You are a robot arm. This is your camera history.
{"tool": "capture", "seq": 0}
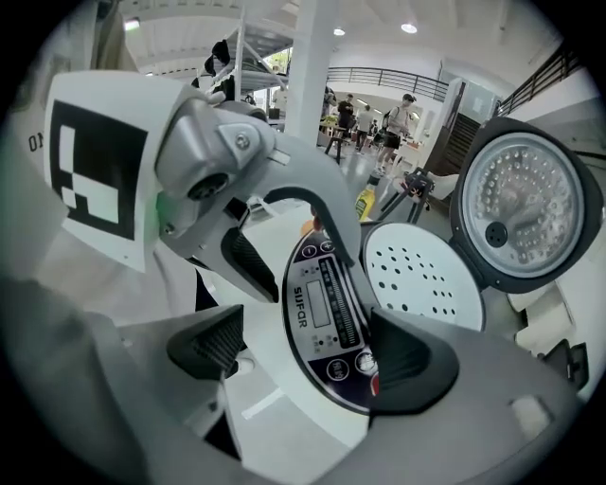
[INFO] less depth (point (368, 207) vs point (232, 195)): Point (232, 195).
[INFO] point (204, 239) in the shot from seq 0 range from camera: 9.8 cm.
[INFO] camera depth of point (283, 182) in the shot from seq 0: 8.7 cm.
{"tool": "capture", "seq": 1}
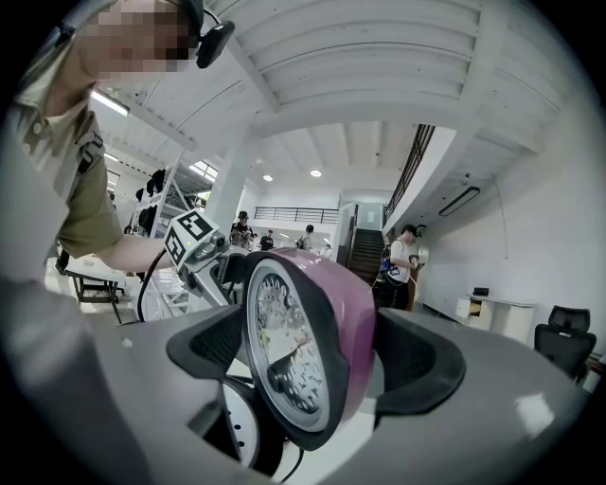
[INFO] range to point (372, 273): 366.9 cm.
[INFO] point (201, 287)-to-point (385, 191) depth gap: 598.3 cm.
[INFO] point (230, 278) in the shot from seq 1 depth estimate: 29.1 cm.
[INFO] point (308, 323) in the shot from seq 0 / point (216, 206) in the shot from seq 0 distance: 11.1 cm.
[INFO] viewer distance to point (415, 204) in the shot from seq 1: 243.0 cm.
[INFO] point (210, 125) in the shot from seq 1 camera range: 159.0 cm.
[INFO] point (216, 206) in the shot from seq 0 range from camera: 8.6 cm.
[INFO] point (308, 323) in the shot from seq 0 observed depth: 10.3 cm.
